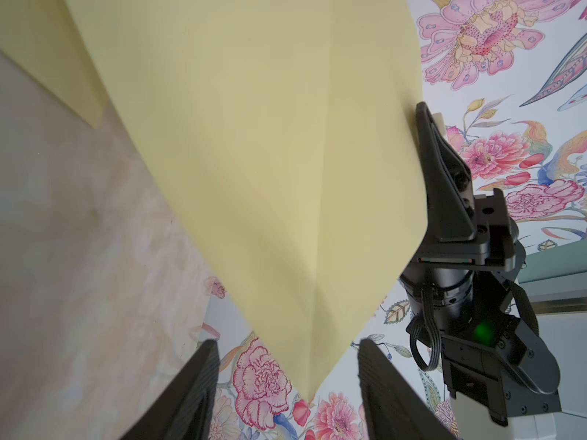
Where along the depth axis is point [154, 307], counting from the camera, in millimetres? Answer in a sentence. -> From the lens, point [154, 307] is about 166 mm away.
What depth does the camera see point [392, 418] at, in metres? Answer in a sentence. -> The z-distance from the camera to point [392, 418] is 0.068 m.
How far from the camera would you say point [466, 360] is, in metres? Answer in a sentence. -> The camera is separated from point [466, 360] by 0.230 m.
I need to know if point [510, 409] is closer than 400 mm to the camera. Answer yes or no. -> Yes
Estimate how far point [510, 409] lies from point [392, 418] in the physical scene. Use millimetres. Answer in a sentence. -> The segment joining point [392, 418] and point [510, 409] has a length of 214 mm.
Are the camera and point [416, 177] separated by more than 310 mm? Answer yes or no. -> No
